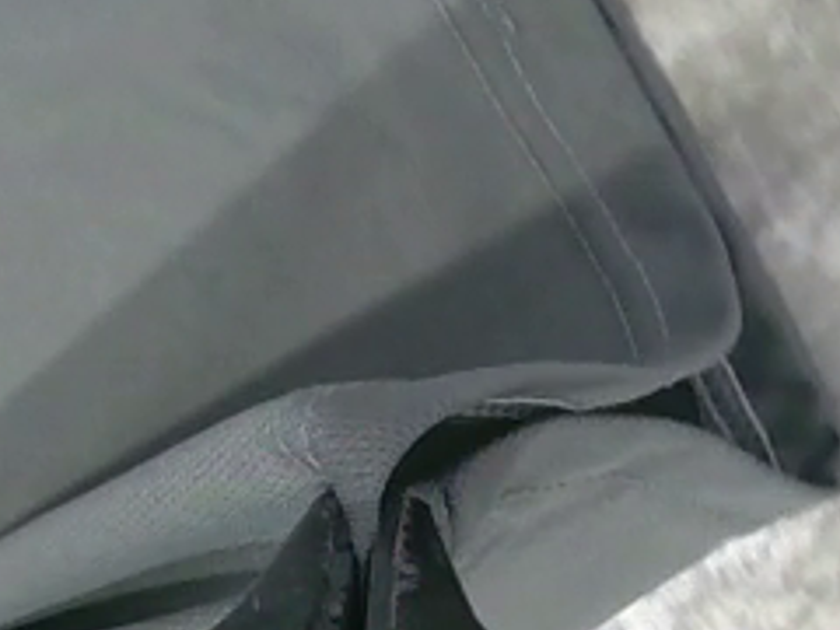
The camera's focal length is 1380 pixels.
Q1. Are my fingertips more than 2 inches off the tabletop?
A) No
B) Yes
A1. B)

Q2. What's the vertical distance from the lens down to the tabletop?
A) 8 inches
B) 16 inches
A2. A)

